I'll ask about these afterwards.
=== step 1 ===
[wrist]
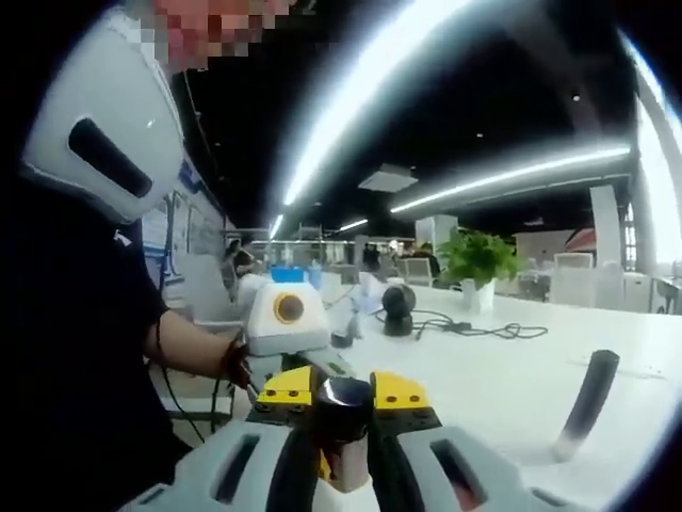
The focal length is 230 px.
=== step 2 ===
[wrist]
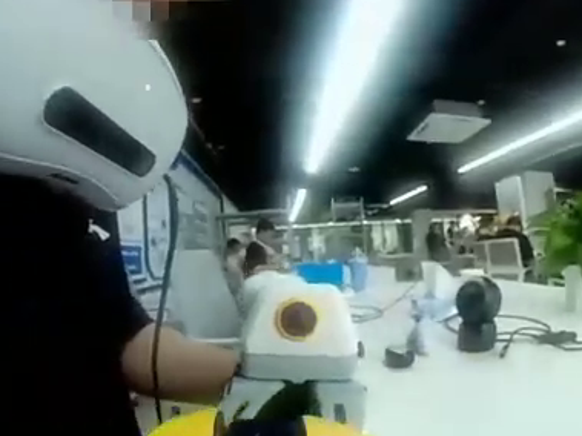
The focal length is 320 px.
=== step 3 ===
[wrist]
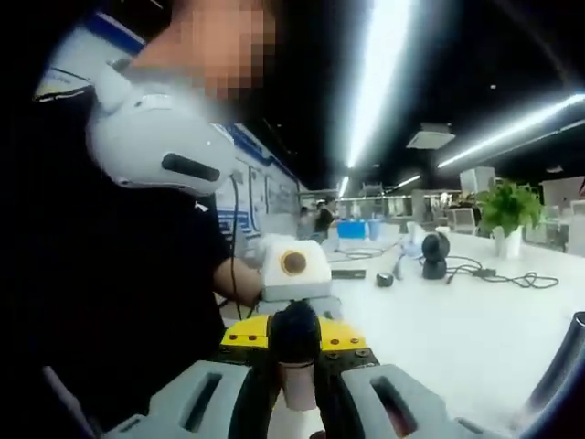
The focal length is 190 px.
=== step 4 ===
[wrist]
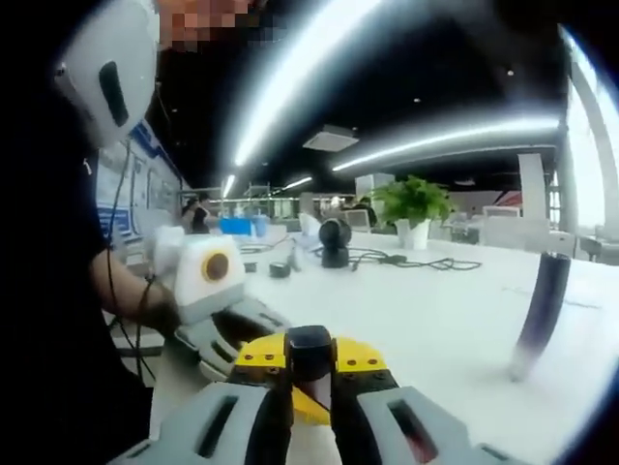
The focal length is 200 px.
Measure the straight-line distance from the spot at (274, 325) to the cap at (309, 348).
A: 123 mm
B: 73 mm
B
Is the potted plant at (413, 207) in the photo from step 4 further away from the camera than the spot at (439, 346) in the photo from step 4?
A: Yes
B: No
A
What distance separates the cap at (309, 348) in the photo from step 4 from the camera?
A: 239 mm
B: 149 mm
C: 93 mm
C
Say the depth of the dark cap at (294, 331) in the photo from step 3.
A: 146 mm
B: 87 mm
B
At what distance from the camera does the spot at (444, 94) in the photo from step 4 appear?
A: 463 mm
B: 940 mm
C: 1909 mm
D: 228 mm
C
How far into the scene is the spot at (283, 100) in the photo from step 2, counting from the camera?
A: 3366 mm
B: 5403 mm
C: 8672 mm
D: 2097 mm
A
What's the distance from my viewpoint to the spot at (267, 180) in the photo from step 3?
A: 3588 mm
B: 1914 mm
A
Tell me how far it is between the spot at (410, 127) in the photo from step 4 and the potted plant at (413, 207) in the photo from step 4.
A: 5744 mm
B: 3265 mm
B
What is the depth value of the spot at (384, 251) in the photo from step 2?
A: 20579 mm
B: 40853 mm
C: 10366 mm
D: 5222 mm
D
